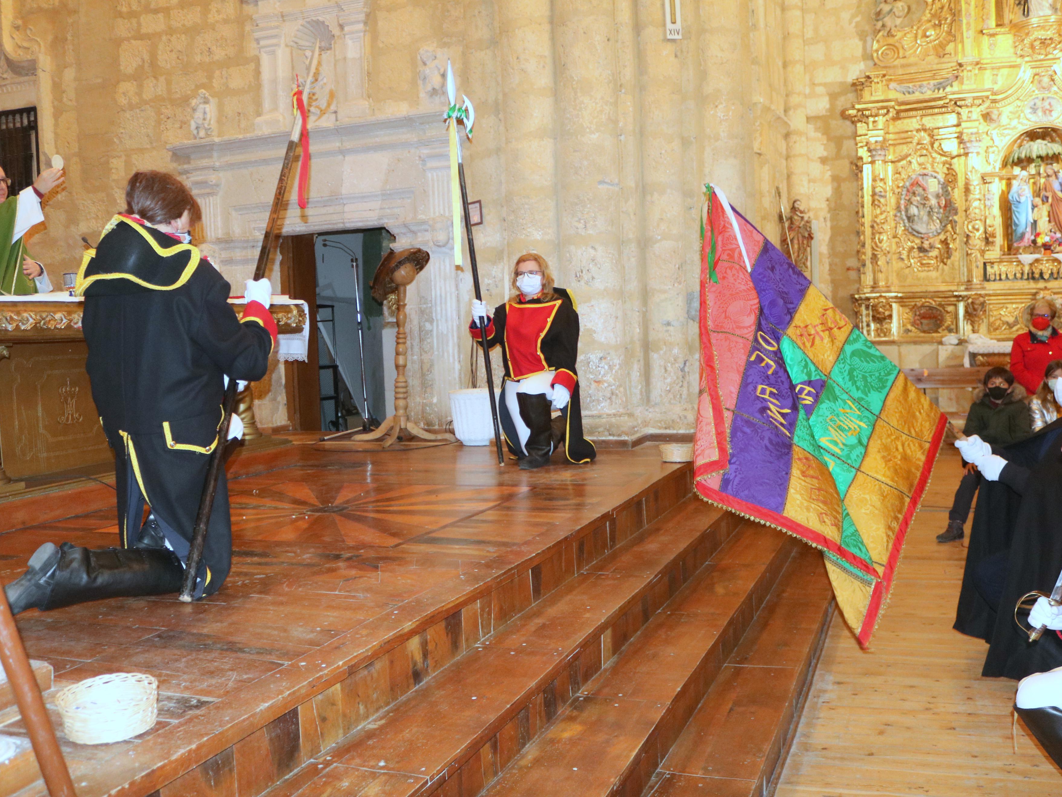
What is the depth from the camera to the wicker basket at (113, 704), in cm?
205.3
